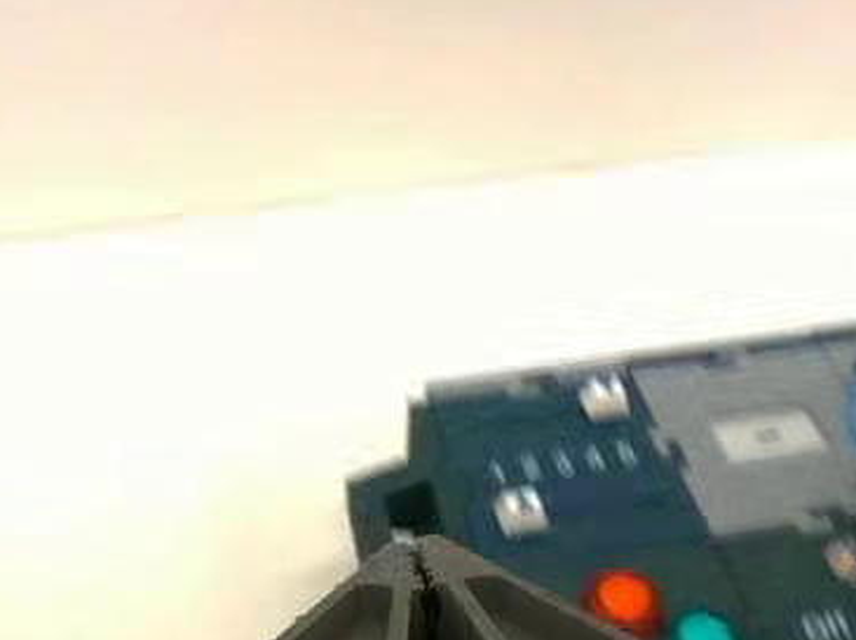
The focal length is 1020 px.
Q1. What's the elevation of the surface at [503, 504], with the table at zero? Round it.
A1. about 10 centimeters

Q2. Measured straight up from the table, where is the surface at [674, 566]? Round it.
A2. about 9 centimeters

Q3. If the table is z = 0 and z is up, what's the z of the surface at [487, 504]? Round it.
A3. about 9 centimeters

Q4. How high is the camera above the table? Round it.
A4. about 44 centimeters

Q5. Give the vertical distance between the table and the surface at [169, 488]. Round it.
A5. about 0 centimeters

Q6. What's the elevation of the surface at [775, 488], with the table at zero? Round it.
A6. about 9 centimeters

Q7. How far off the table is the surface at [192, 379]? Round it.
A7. about 0 centimeters

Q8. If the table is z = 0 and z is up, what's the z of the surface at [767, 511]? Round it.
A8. about 9 centimeters

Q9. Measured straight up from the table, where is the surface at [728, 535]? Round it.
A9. about 9 centimeters

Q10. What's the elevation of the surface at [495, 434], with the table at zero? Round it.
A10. about 9 centimeters

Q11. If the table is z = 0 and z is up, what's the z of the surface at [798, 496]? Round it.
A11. about 9 centimeters

